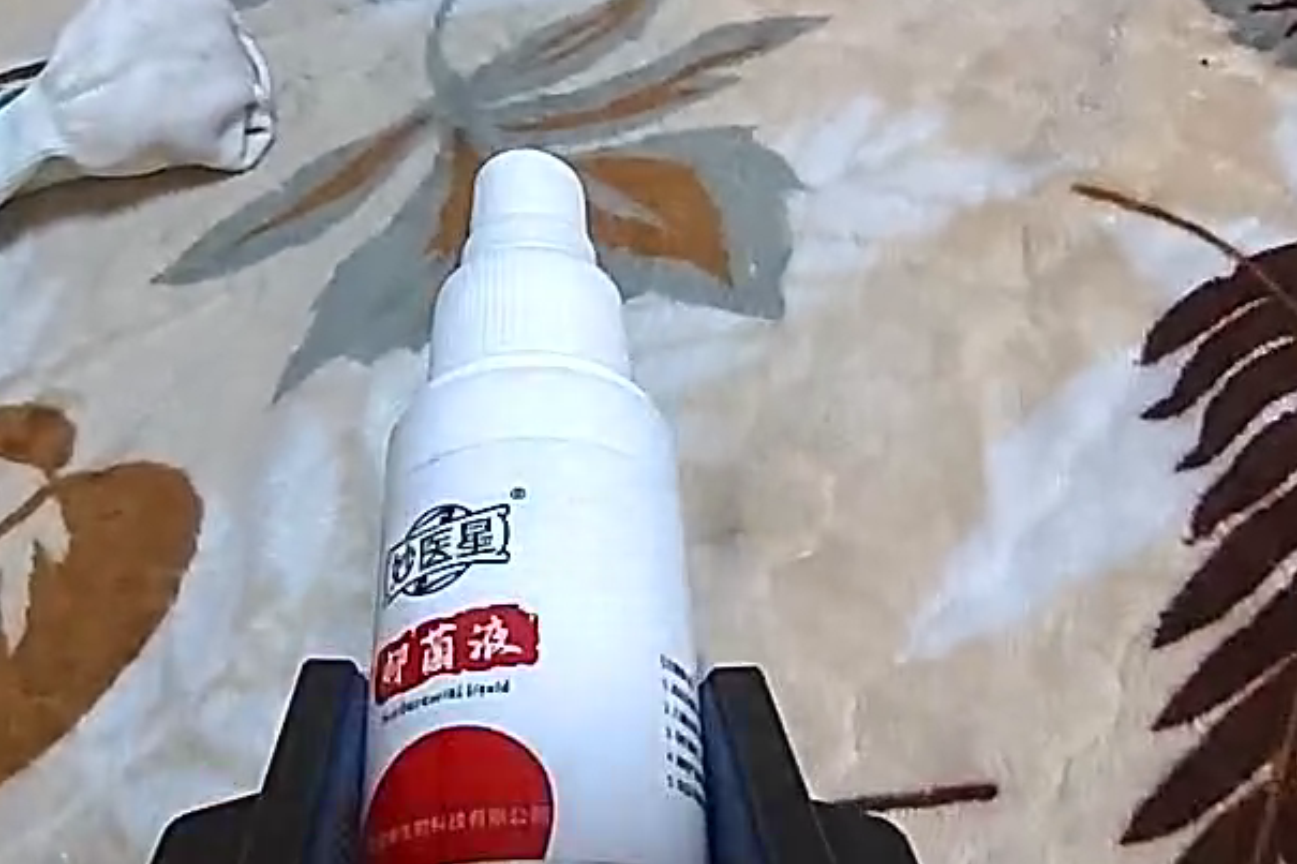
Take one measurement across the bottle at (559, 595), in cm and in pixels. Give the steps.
Real size ~ 2.7 cm
Endpoints: (379, 591), (689, 598)
Size in the image = sqrt((689 - 379)**2 + (598 - 591)**2) = 310 px
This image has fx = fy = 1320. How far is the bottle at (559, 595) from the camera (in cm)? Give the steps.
Depth = focal length * real size / size in the image = 1320 * 2.7 / 310 = 11.5 cm
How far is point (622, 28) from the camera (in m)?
0.342
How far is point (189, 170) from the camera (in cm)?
35.2
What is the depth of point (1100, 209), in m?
0.250
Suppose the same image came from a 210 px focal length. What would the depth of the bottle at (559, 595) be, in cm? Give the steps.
Depth = focal length * real size / size in the image = 210 * 2.7 / 310 = 1.8 cm
